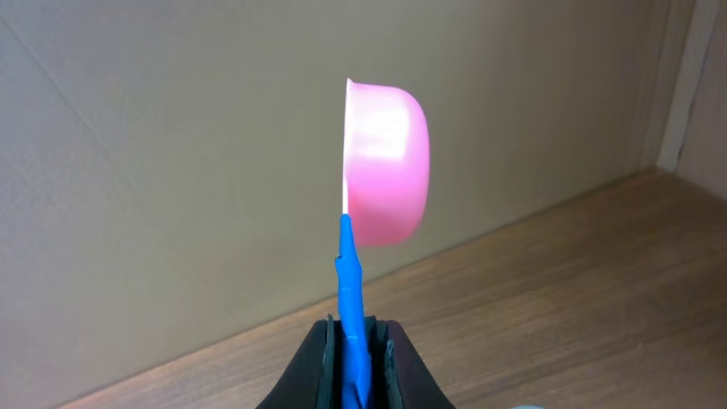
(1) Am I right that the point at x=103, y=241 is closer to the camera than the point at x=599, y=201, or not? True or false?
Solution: true
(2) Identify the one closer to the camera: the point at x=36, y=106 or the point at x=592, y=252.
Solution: point at x=36, y=106
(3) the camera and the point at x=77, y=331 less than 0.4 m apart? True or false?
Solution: false
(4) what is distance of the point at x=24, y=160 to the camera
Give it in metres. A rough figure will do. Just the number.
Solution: 0.41
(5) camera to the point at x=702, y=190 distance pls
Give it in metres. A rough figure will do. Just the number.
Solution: 0.57
